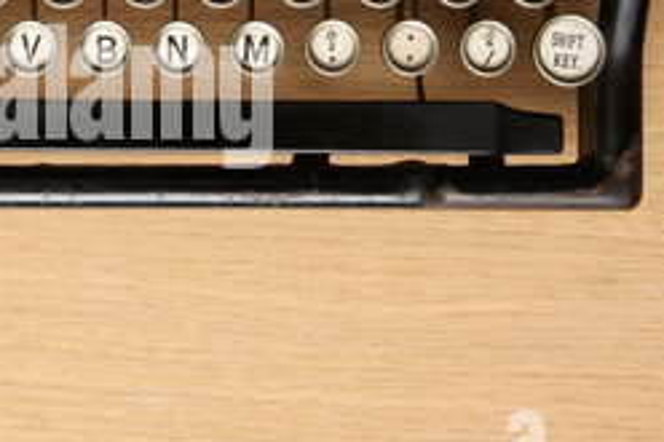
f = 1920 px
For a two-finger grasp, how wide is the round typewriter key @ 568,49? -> 0.017 meters.
